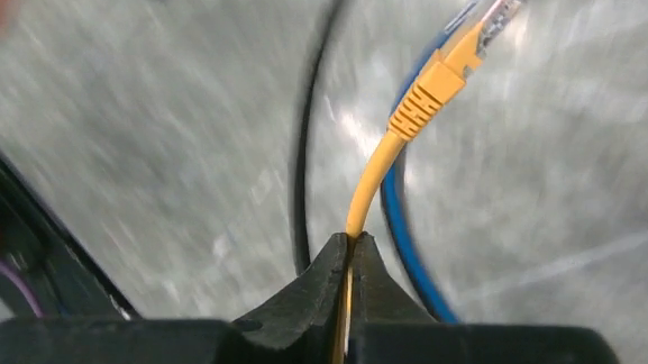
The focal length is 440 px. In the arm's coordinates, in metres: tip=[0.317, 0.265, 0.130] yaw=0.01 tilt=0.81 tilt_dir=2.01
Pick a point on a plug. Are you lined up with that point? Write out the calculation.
Plug: at (477, 18)
Spot straight below the gripper: (442, 193)
Offset right in the picture ≈ 0.043 m
Offset up in the picture ≈ 0.067 m
Picture right, in the arm's axes = (cos(yaw), sin(yaw)) = (cos(0.01), sin(0.01)) = (1.000, 0.010)
Picture up, in the arm's axes = (-sin(yaw), cos(yaw)) = (-0.010, 1.000)
Move = offset right × picture right + offset up × picture up = 0.043 × (1.000, 0.010) + 0.067 × (-0.010, 1.000) = (0.042, 0.067) m
Goal = tip + move = (0.317, 0.265) + (0.042, 0.067) = (0.359, 0.332) m
Distance to move = √(0.042² + 0.067²) = 0.079 m
Lined up (within 0.02 m)? 0.079 ≥ 0.02, so no
